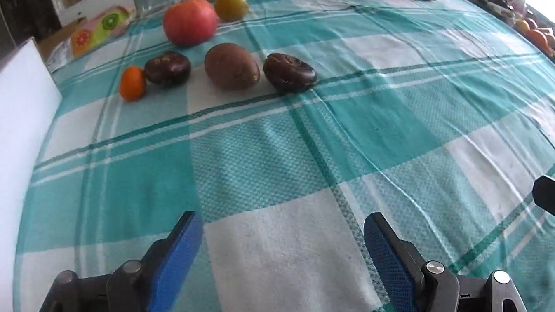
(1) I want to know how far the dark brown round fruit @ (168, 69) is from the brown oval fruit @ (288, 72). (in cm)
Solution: 11.1 cm
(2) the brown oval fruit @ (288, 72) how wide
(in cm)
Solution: 4.2 cm
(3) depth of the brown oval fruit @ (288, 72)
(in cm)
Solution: 19.2 cm
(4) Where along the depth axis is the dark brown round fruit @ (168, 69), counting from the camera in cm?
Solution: 21.0 cm
